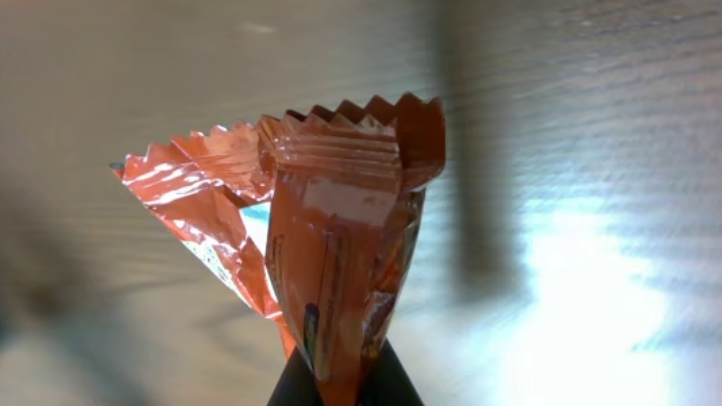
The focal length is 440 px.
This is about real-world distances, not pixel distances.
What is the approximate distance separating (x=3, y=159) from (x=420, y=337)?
0.305m

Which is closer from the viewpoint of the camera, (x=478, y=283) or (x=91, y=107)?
(x=478, y=283)

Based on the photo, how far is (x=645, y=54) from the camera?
0.136 m

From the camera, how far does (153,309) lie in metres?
0.299

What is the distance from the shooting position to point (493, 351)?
204mm

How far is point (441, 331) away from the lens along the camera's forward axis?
21.1 centimetres

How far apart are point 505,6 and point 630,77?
45mm

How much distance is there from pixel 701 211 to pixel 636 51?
57 mm

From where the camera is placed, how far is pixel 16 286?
0.366 m

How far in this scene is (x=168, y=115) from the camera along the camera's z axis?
0.710 ft

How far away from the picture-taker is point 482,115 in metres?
0.161

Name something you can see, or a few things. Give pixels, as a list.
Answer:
- wrapper (346, 235)

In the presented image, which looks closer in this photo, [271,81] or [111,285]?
[271,81]

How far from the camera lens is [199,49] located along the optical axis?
0.193m

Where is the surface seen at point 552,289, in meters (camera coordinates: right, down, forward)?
(0.077, 0.035, 0.180)

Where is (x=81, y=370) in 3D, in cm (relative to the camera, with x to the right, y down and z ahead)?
(-26.0, 15.6, 38.8)

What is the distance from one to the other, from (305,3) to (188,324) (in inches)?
8.77

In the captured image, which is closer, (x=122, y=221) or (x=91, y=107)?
(x=91, y=107)
